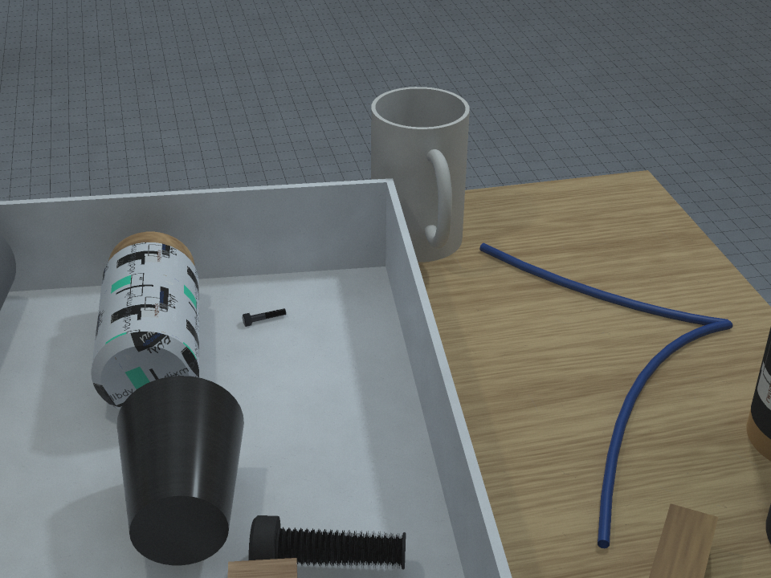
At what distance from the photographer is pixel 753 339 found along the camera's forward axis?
78.6cm

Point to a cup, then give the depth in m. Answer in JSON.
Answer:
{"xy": [179, 467], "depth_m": 0.580}

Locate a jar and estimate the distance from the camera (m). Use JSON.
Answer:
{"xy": [146, 316], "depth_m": 0.686}

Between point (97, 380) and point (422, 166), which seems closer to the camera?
point (97, 380)

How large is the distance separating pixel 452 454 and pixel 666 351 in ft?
0.717

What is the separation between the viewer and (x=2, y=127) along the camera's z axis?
246.8 cm

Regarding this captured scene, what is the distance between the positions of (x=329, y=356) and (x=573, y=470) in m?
0.183

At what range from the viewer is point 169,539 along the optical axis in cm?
58.2

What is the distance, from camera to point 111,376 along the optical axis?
68.2 cm

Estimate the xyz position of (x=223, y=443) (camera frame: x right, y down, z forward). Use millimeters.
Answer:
(-87, 83, 608)

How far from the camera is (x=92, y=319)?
79.3 cm

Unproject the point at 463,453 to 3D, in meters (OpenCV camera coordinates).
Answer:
(0.040, 0.085, 0.582)

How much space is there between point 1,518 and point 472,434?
0.918 feet

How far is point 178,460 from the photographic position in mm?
583

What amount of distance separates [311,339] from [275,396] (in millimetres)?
65

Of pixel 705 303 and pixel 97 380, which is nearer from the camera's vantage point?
pixel 97 380

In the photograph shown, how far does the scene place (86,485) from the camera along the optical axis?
658 millimetres

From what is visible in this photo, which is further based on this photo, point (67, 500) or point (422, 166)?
point (422, 166)

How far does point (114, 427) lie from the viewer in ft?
2.295
